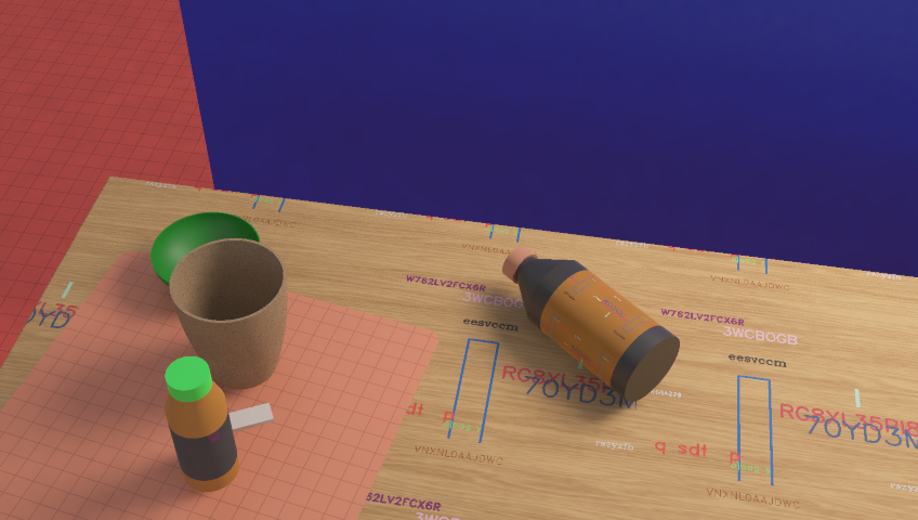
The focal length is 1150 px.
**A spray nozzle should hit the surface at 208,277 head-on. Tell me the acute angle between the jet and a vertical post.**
83°

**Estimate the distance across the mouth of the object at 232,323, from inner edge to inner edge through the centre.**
8.3 cm

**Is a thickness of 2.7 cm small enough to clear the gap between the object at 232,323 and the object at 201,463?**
Yes

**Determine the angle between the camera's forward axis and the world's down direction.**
44°

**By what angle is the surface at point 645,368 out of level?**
90°

